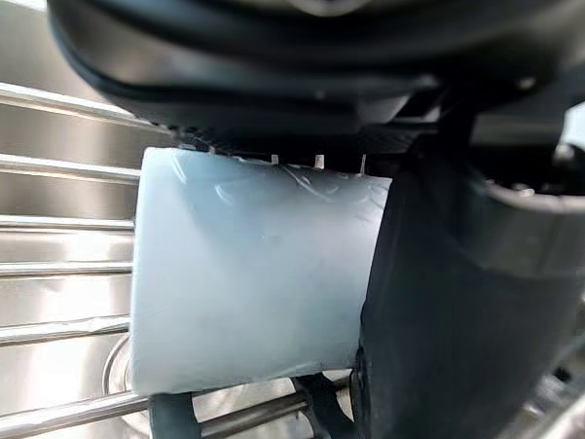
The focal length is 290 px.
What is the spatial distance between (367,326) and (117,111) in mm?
225

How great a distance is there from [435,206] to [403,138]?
0.073 feet

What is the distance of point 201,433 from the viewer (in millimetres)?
82

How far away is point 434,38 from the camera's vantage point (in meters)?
0.040

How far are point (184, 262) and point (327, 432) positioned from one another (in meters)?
0.071

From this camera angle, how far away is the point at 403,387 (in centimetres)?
6.1

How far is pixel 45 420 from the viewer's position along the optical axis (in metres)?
0.114

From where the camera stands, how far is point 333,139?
2.78 inches

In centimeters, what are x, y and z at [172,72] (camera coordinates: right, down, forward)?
(-1.9, -2.3, 4.9)

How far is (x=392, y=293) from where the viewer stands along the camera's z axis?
0.191ft

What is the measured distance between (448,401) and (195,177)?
3.00 inches

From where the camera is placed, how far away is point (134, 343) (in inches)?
2.72

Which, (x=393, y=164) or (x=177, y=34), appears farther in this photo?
(x=393, y=164)

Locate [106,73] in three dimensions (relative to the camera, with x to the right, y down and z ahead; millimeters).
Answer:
(-31, -24, 51)

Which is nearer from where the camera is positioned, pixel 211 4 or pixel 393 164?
pixel 211 4

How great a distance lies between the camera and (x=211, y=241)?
71mm

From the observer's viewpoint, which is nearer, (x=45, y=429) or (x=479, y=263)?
(x=479, y=263)

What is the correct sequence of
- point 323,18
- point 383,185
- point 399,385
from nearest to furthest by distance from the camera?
point 323,18
point 399,385
point 383,185

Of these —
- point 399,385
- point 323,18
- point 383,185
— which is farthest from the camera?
point 383,185

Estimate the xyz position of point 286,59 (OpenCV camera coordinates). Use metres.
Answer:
(-0.001, -0.024, 0.044)

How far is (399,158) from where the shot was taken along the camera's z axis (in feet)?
0.271

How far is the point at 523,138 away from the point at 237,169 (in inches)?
2.45
